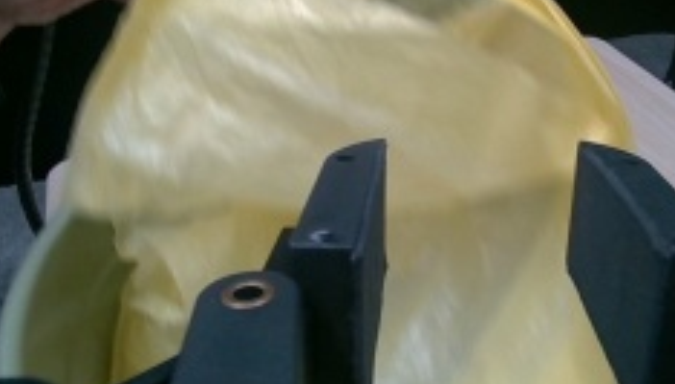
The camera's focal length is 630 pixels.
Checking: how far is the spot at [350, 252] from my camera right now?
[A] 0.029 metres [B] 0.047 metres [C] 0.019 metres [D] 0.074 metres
[D] 0.074 metres
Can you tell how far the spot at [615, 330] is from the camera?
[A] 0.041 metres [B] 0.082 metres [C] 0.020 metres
[B] 0.082 metres
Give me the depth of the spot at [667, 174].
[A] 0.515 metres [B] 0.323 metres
[A] 0.515 metres
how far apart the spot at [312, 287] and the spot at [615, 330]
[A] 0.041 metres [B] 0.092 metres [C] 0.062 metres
[A] 0.041 metres
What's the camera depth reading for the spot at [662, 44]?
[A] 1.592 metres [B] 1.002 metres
[A] 1.592 metres
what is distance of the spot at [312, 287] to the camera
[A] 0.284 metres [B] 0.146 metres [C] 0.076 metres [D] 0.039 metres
[C] 0.076 metres
